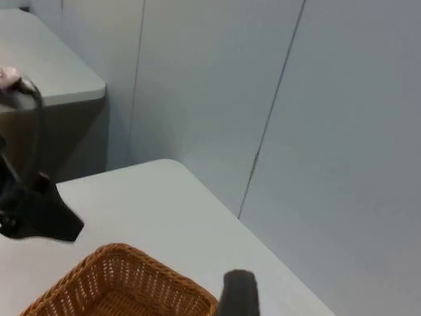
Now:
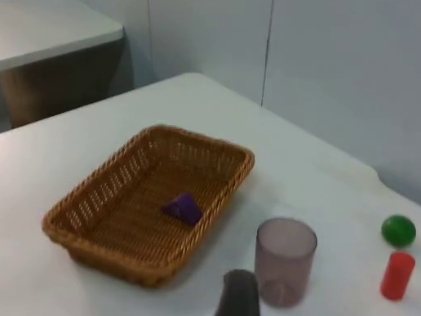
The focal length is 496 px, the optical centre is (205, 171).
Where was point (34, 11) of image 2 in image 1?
[13, 48]
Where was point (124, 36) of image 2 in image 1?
[105, 95]
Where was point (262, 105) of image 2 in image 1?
[239, 219]
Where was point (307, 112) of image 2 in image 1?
[286, 244]
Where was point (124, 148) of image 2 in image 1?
[72, 273]
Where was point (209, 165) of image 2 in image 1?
[167, 304]
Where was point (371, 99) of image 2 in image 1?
[360, 260]
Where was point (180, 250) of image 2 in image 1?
out of view
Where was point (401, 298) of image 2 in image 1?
out of view
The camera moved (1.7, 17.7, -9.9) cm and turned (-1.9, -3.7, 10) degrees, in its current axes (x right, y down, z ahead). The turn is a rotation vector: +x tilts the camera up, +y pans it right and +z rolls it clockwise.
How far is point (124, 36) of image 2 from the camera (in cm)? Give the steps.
In image 1: (105, 95)
Lens distortion: small
Without the rotation = (105, 95) rotated by (1.9, 3.7, -10) degrees = (124, 95)
Disparity in y = 95 - 36 = 59 px
Pixels from centre = 95 - 171 = -76 px
Depth = (focal length * move down - pixels from centre * move ahead) / disparity = (496 * 17.7 - (-76) * (-9.9)) / 59 = (8779.2 - 752.4) / 59 = 8026.8 / 59 = 136.0 cm
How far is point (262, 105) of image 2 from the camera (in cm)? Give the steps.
In image 1: (239, 219)
Lens distortion: small
Without the rotation = (239, 219) rotated by (1.9, 3.7, -10) degrees = (278, 193)
Disparity in y = 193 - 105 = 88 px
Pixels from centre = 193 - 171 = 22 px
Depth = (focal length * move down - pixels from centre * move ahead) / disparity = (496 * 17.7 - 22 * (-9.9)) / 88 = (8779.2 - (-217.8)) / 88 = 8997 / 88 = 102.2 cm
